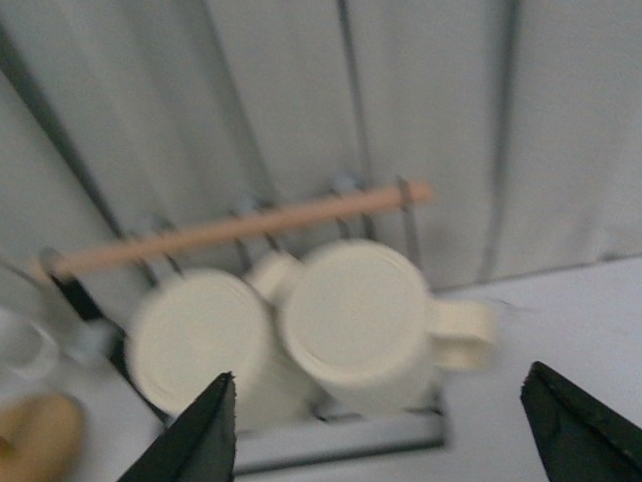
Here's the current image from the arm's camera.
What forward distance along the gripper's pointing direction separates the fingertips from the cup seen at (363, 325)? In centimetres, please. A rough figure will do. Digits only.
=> 10
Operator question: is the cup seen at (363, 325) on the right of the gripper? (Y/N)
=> Y.
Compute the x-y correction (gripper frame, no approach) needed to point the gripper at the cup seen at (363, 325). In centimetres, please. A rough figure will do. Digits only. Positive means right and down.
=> (1, 6)
